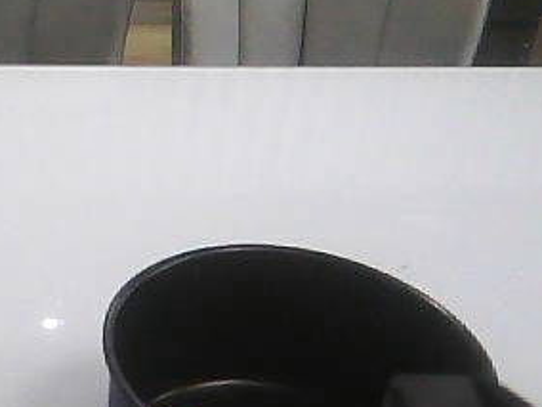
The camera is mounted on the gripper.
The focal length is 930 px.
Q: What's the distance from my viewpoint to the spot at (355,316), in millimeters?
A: The spot at (355,316) sits about 474mm away.
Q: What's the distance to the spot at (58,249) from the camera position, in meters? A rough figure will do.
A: The depth is 0.61m.
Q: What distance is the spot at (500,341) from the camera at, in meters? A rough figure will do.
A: Around 0.60m.
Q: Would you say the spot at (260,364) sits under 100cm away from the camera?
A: Yes.
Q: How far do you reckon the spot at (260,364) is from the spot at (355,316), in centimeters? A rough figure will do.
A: I'd say 7cm.
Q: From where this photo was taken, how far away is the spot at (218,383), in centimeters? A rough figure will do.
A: Roughly 51cm from the viewpoint.
